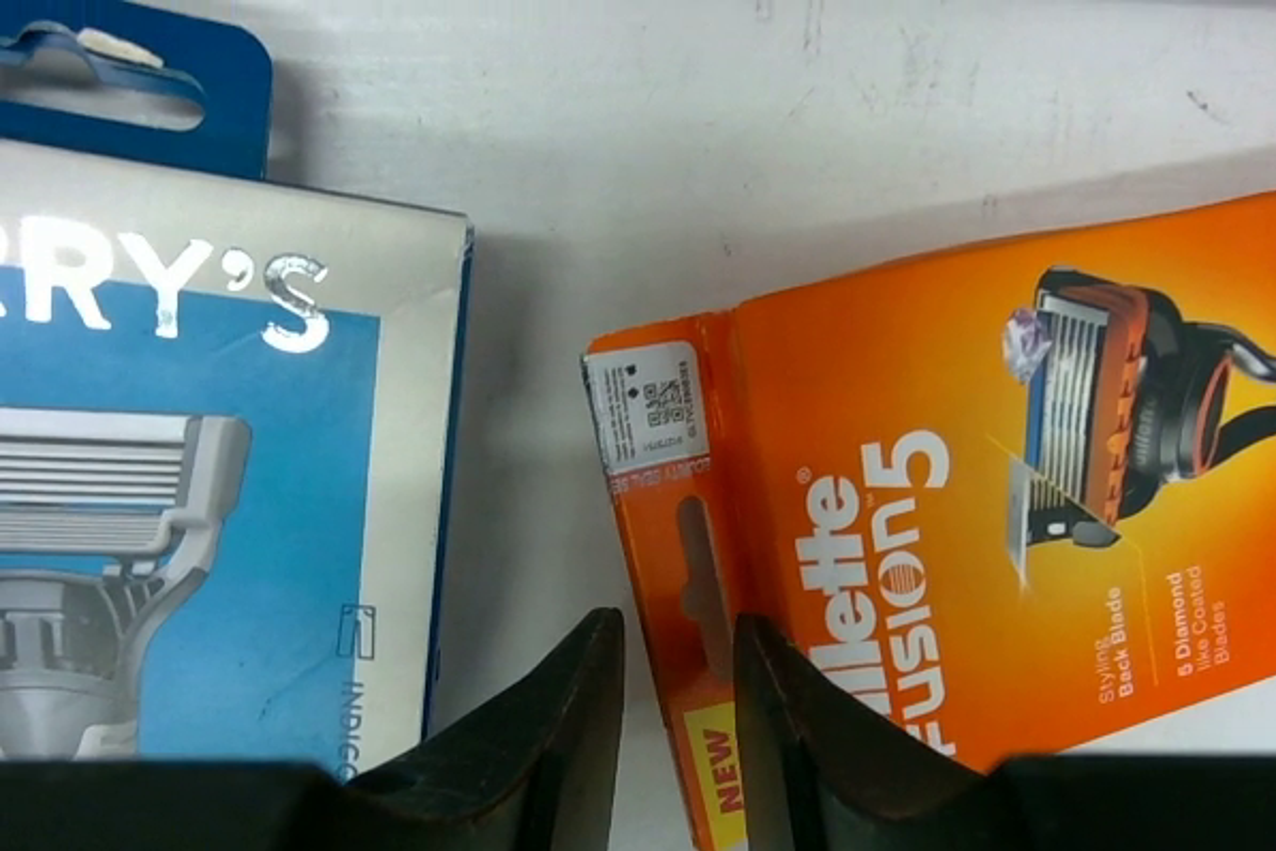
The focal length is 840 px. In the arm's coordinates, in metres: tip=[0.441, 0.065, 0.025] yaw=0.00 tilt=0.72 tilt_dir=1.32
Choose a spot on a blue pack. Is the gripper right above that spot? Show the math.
Blue pack: pixel (229, 347)
Spot straight below the gripper: (663, 616)
Gap right in the image ≈ -0.063 m
Gap up in the image ≈ 0.046 m
Image right, in the arm's axes = (cos(yaw), sin(yaw)) = (cos(0.00), sin(0.00)) = (1.000, 0.000)
Image up, in the arm's axes = (-sin(yaw), cos(yaw)) = (0.000, 1.000)
Move = gap right × image right + gap up × image up = -0.063 × (1.000, 0.000) + 0.046 × (0.000, 1.000) = (-0.063, 0.046) m
Target = tip + move = (0.441, 0.065) + (-0.063, 0.046) = (0.378, 0.111) m
Distance to move = √((-0.063)² + 0.046²) = 0.078 m
Lined up (within 0.02 m)? 0.078 ≥ 0.02, so no
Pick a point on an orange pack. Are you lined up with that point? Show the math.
Orange pack: pixel (1037, 482)
Spot straight below the gripper: (663, 616)
Gap right in the image ≈ 0.068 m
Gap up in the image ≈ 0.023 m
Image right, in the arm's axes = (cos(yaw), sin(yaw)) = (cos(0.00), sin(0.00)) = (1.000, 0.000)
Image up, in the arm's axes = (-sin(yaw), cos(yaw)) = (0.000, 1.000)
Move = gap right × image right + gap up × image up = 0.068 × (1.000, 0.000) + 0.023 × (0.000, 1.000) = (0.068, 0.023) m
Target = tip + move = (0.441, 0.065) + (0.068, 0.023) = (0.509, 0.088) m
Distance to move = √(0.068² + 0.023²) = 0.072 m
Lined up (within 0.02 m)? 0.072 ≥ 0.02, so no
